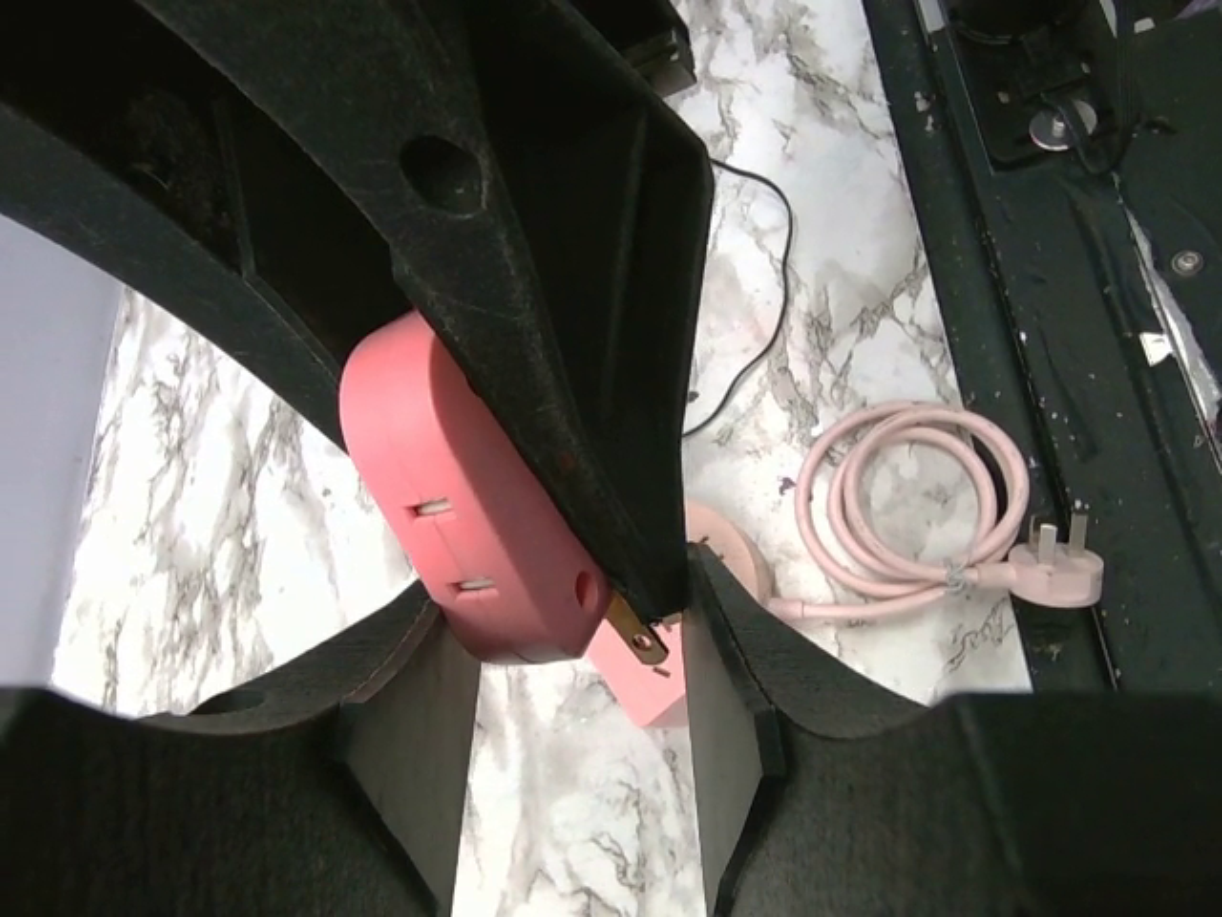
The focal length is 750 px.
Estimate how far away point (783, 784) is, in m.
0.057
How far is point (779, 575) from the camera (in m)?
0.386
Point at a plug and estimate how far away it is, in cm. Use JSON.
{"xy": [1054, 574], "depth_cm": 31.2}
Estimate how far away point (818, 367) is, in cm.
41.0
